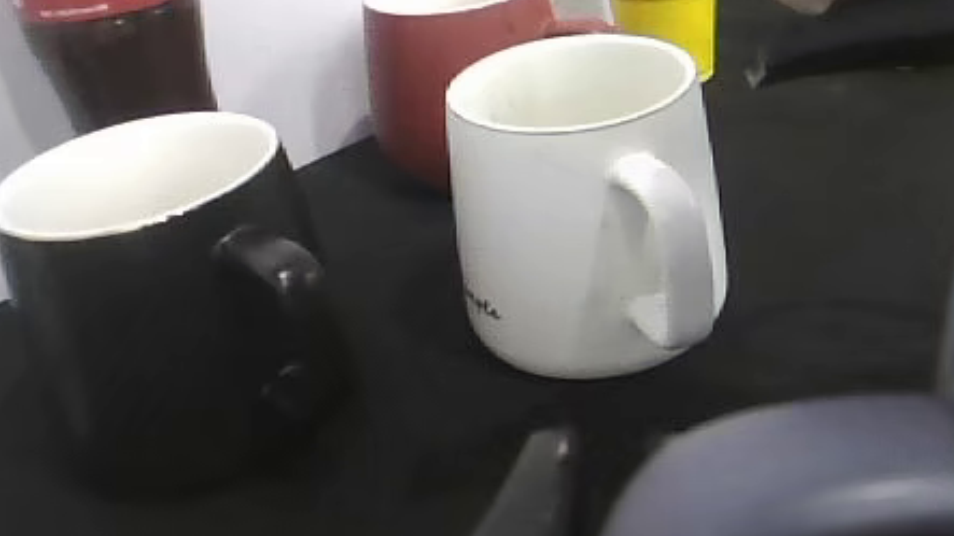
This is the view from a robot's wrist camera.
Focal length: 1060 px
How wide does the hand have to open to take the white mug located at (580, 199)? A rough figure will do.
84 mm.

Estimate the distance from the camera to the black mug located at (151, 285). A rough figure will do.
284 mm.

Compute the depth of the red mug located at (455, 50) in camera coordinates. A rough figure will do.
439 mm.

